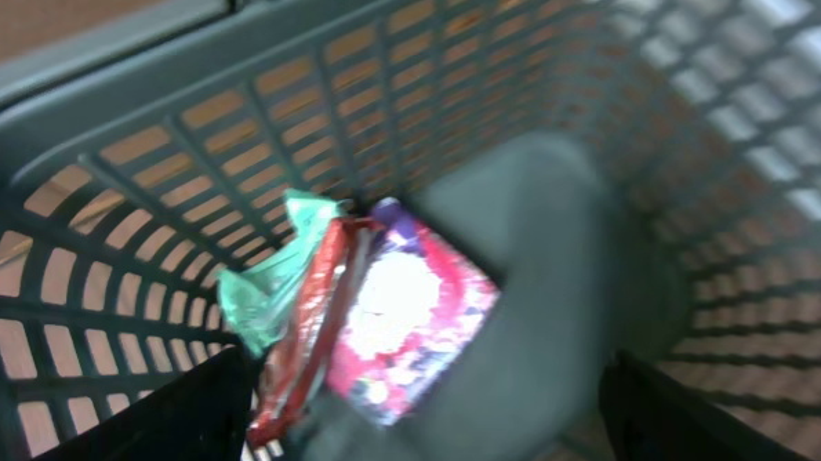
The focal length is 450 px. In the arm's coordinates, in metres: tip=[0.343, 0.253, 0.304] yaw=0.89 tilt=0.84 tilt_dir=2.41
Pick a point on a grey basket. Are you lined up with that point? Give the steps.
Grey basket: pixel (344, 90)
Going straight down, the gripper lands at: (402, 389)
Error right in the image ≈ -0.037 m
Error up in the image ≈ 0.152 m
Image right, in the arm's axes = (cos(yaw), sin(yaw)) = (cos(0.89), sin(0.89)) = (0.629, 0.777)
Image up, in the arm's axes = (-sin(yaw), cos(yaw)) = (-0.777, 0.629)
Move = error right × image right + error up × image up = -0.037 × (0.629, 0.777) + 0.152 × (-0.777, 0.629) = (-0.141, 0.067) m
Goal = tip + move = (0.343, 0.253) + (-0.141, 0.067) = (0.202, 0.320) m
Distance to move = √((-0.141)² + 0.067²) = 0.156 m
Lined up (within 0.02 m)? 0.156 ≥ 0.02, so no
